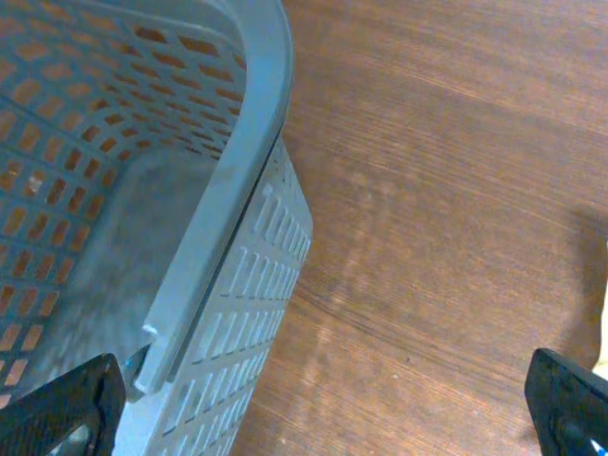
How far does the arm still need to advance before the fingertips are even with the grey basket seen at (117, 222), in cm? Answer in JSON.

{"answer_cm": 32.7}

In this wrist-cam shot, is the grey basket on the left or the right side of the fingers? Answer in JSON.

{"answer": "left"}

